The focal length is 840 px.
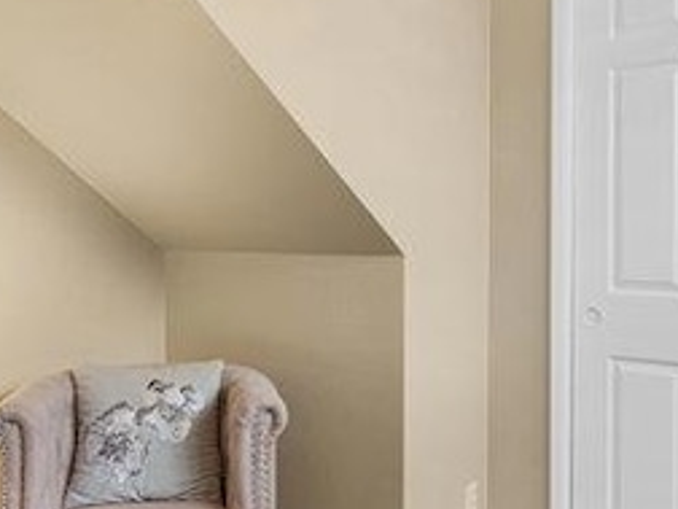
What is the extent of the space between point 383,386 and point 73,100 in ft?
4.12

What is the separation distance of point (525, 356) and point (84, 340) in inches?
60.1

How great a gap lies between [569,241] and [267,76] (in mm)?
1200

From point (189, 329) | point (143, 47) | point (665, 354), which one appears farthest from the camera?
point (189, 329)

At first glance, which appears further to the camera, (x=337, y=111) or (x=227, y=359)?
(x=227, y=359)

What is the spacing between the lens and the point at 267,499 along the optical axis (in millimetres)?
2249

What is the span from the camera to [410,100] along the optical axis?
8.38 ft

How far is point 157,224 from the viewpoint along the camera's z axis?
3.00m

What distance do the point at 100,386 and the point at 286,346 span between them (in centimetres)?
64

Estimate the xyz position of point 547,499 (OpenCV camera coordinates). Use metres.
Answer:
(0.69, 0.81, 2.82)

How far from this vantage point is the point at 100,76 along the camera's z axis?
7.53 ft

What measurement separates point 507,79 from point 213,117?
43.9 inches

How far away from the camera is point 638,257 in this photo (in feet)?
8.60

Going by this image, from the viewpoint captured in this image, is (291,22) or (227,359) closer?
(291,22)

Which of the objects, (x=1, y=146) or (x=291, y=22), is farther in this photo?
(x=1, y=146)

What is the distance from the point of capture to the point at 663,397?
8.54 feet

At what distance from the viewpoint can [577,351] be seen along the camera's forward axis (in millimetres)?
2751

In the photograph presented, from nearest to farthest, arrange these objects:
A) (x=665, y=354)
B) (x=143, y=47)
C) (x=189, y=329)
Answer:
(x=143, y=47) < (x=665, y=354) < (x=189, y=329)

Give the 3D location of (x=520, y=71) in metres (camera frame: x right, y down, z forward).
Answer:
(0.61, -0.62, 2.84)

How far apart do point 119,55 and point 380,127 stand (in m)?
0.76

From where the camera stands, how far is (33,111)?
8.47 feet

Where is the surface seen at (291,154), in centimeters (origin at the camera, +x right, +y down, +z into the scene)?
(-13, -27, 229)

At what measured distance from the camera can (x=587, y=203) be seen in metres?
2.71
